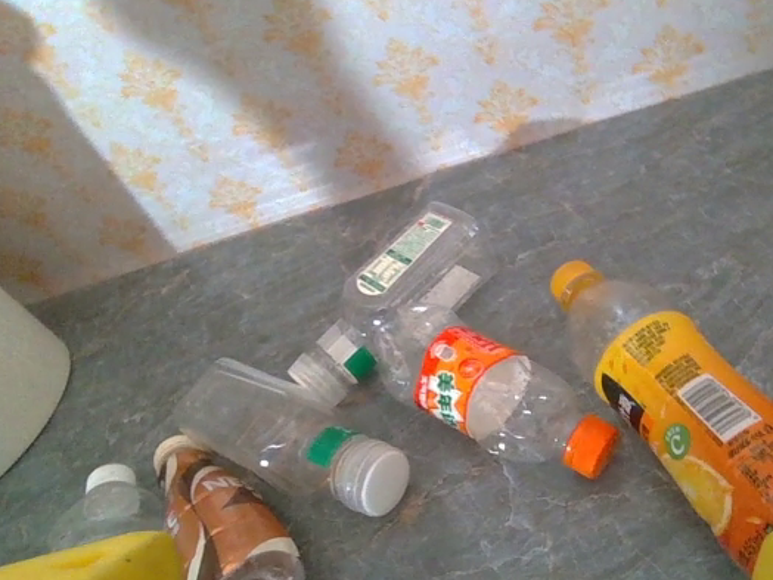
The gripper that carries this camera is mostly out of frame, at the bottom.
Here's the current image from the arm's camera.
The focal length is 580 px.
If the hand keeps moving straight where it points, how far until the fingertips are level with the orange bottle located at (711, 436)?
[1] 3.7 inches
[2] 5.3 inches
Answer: 2
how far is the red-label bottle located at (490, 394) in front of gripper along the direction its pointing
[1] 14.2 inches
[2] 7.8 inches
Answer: 2
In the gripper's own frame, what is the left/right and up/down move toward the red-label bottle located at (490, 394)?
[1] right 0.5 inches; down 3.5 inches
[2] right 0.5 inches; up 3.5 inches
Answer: 1
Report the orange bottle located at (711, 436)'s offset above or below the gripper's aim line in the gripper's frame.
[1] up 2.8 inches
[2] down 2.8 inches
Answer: 2
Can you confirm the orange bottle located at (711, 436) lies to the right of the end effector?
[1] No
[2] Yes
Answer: 2
